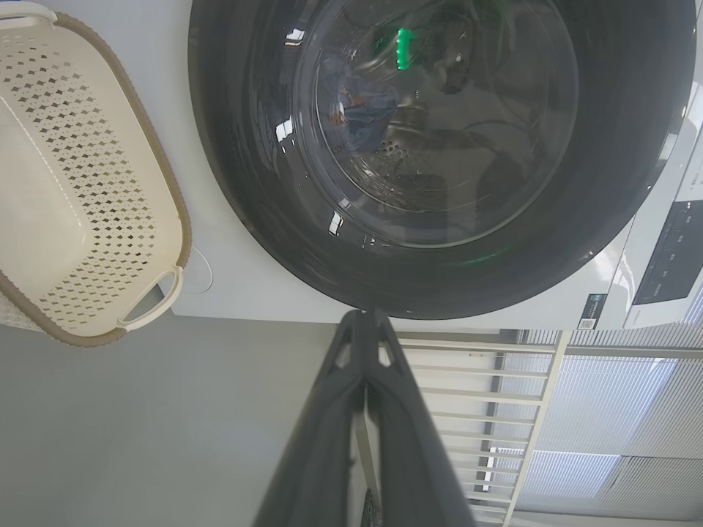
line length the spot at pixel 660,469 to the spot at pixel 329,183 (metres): 2.217
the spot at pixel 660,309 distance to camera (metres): 0.439
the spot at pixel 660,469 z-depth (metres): 1.592
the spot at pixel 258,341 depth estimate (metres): 0.941
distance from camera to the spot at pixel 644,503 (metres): 1.773
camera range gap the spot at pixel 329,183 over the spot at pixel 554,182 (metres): 0.070
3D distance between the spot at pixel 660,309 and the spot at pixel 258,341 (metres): 0.833
